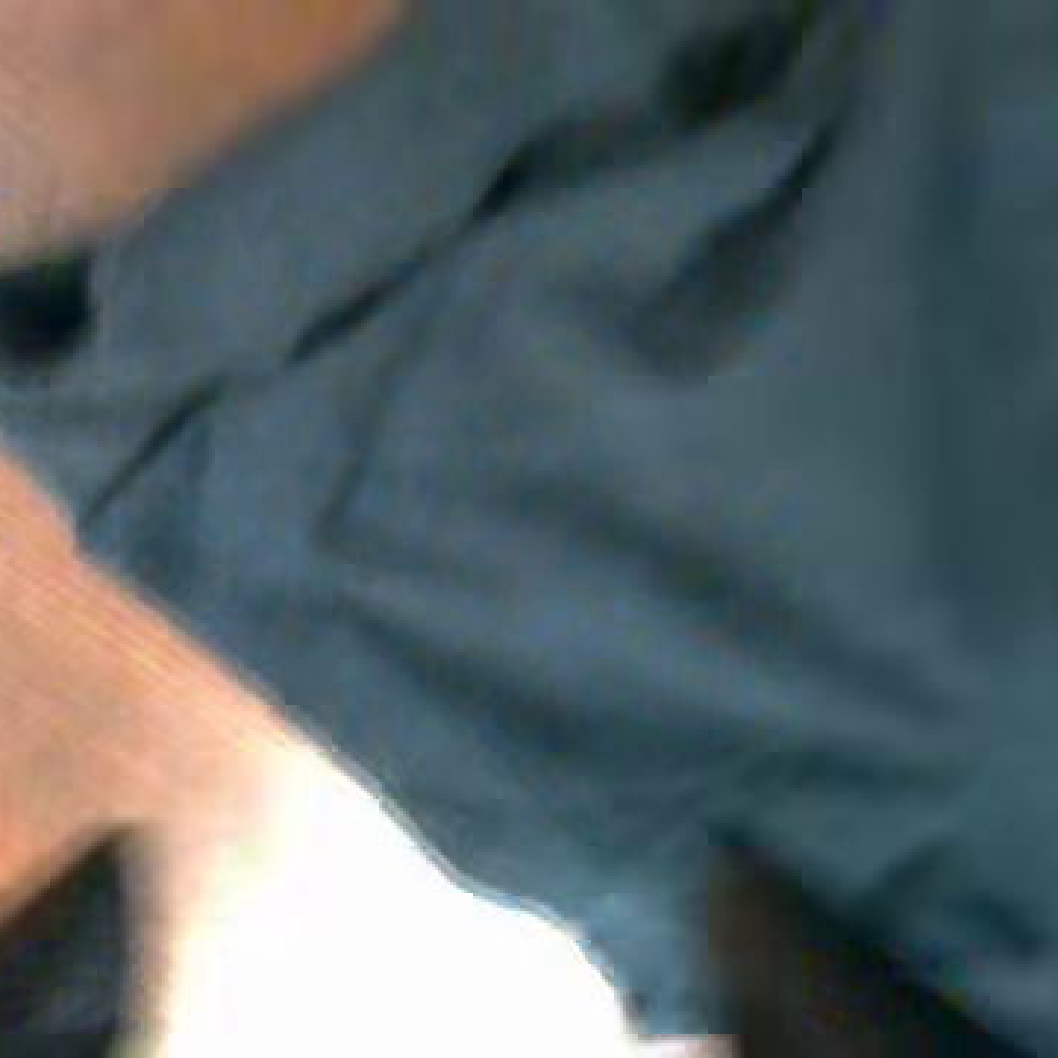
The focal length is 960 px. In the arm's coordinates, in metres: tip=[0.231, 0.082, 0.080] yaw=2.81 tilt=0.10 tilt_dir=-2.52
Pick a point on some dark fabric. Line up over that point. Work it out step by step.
Dark fabric: at (703, 407)
Spot straight below the gripper: (399, 523)
Gap right in the image ≈ 0.057 m
Gap up in the image ≈ 0.023 m
Image right, in the arm's axes = (cos(yaw), sin(yaw)) = (cos(2.81), sin(2.81)) = (-0.946, 0.326)
Image up, in the arm's axes = (-sin(yaw), cos(yaw)) = (-0.326, -0.946)
Move = gap right · image right + gap up · image up = 0.057 · (-0.946, 0.326) + 0.023 · (-0.326, -0.946) = (-0.061, -0.003) m
Target = tip + move = (0.231, 0.082) + (-0.061, -0.003) = (0.170, 0.079) m
Length of the move = √((-0.061)² + (-0.003)²) = 0.061 m
Lined up before the move (within 0.02 m)? 0.061 ≥ 0.02, so no
